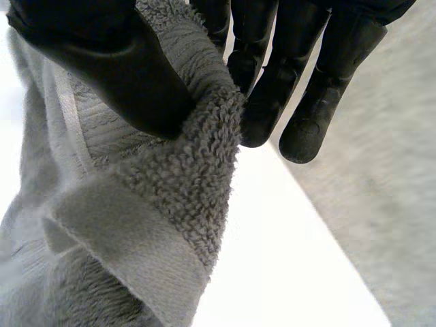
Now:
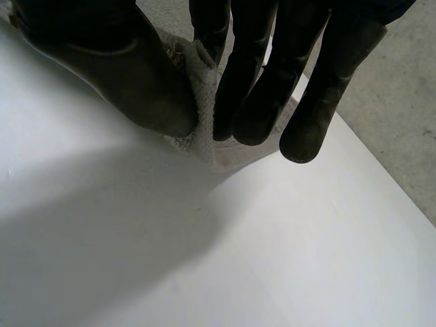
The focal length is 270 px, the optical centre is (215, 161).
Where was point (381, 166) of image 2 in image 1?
[338, 247]
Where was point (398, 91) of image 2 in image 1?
[352, 186]
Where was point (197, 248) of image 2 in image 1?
out of view
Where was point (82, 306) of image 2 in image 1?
out of view
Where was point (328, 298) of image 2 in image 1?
out of view
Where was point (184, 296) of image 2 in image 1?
out of view
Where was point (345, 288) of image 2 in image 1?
out of view
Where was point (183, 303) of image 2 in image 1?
out of view
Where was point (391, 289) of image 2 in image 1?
out of view
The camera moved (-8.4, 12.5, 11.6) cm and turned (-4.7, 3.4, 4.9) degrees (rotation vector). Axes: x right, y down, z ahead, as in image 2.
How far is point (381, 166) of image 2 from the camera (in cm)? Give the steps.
Same point in image 1: (338, 247)
Lens distortion: small
Corrected for the turn = (338, 247) rotated by (4.7, -3.4, -4.9) degrees = (322, 212)
Shift in x = 322 - 381 = -59 px
Pixels from centre = 322 - 215 = 107 px
Depth = (focal length · move right - pixels from centre · move ahead) / shift = (270 · (-8.4) - 107 · 11.6) / (-59) = (-2268 - 1241.2) / (-59) = -3509.2 / (-59) = 59.5 cm
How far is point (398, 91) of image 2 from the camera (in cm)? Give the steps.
Same point in image 1: (352, 186)
Lens distortion: small
Corrected for the turn = (352, 186) rotated by (4.7, -3.4, -4.9) degrees = (333, 153)
Shift in x = 333 - 398 = -65 px
Pixels from centre = 333 - 215 = 118 px
Depth = (focal length · move right - pixels from centre · move ahead) / shift = (270 · (-8.4) - 118 · 11.6) / (-65) = (-2268 - 1368.8) / (-65) = -3636.8 / (-65) = 56.0 cm
